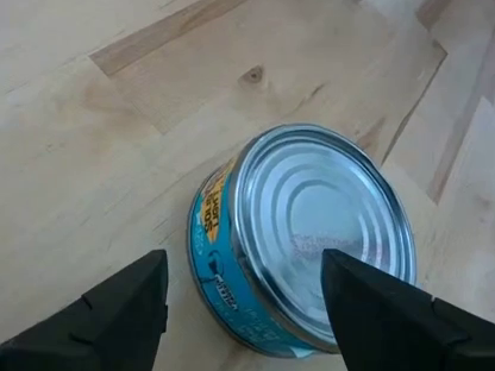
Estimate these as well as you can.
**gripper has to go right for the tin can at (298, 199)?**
Yes

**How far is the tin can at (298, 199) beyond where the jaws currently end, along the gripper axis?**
26 mm

